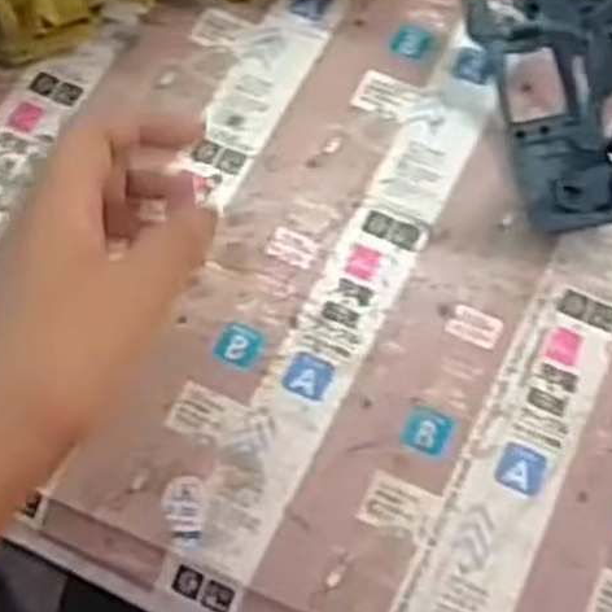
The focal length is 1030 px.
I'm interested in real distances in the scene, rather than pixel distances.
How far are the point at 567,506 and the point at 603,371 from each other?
0.066 m

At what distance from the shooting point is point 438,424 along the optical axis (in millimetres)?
458

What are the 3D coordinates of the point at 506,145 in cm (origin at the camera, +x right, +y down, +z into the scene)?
(10.0, -7.9, 50.9)

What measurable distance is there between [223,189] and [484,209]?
128 millimetres

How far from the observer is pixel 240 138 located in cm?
52.6

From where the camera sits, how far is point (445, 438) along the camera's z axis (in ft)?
1.496

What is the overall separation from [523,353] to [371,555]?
11.6cm

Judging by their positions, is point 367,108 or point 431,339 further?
point 367,108

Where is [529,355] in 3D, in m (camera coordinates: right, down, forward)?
(0.103, 0.023, 0.470)

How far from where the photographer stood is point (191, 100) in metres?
0.535

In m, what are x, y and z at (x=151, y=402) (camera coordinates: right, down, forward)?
(-0.069, 0.044, 0.469)

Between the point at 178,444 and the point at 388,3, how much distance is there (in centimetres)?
26.1

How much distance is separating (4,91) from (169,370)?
182mm

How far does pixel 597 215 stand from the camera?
0.477 m

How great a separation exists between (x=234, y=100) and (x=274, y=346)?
138 millimetres

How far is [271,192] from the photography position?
51.1cm

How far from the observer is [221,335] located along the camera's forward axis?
0.482m

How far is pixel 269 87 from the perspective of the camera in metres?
0.538

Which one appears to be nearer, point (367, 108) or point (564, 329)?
point (564, 329)

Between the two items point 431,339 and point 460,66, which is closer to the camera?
point 431,339

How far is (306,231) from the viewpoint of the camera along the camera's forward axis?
50.1 cm
